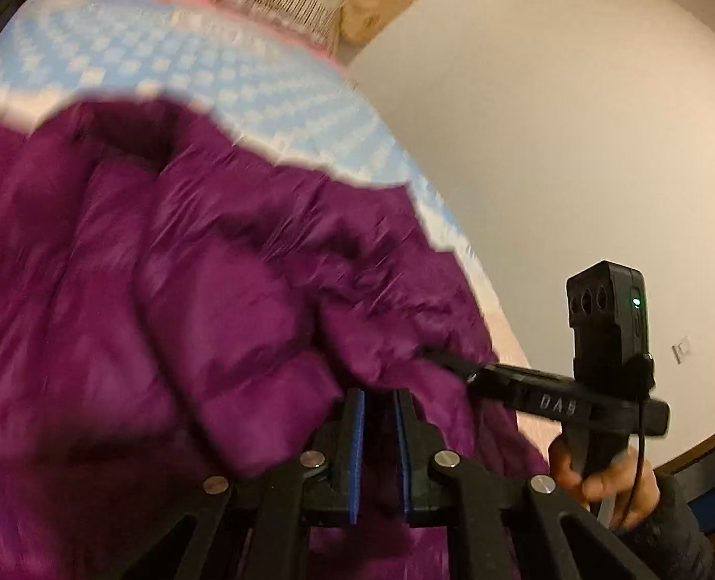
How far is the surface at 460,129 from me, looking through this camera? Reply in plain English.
From the lens, the surface at 460,129 is about 140.8 centimetres away.
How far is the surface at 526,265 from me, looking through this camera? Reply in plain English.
From the lens, the surface at 526,265 is about 120.5 centimetres away.
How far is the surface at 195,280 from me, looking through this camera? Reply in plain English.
From the lens, the surface at 195,280 is about 12.4 centimetres away.
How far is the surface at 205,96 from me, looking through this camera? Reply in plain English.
From the lens, the surface at 205,96 is about 28.5 centimetres away.
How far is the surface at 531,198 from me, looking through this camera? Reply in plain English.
From the lens, the surface at 531,198 is about 118.7 centimetres away.
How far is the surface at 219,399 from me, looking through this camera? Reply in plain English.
From the lens, the surface at 219,399 is about 11.6 centimetres away.
